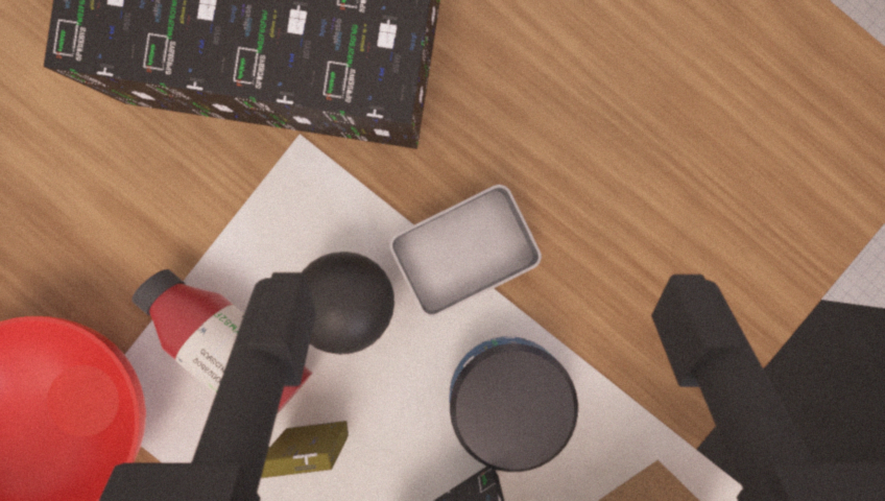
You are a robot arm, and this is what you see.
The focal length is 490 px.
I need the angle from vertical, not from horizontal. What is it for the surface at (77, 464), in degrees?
54 deg
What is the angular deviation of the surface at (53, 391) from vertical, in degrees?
89 deg
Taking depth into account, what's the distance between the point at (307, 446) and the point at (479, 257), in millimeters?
169 millimeters
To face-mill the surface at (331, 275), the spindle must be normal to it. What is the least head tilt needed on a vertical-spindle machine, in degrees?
36 deg
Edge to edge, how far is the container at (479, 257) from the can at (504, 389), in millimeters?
33 millimeters
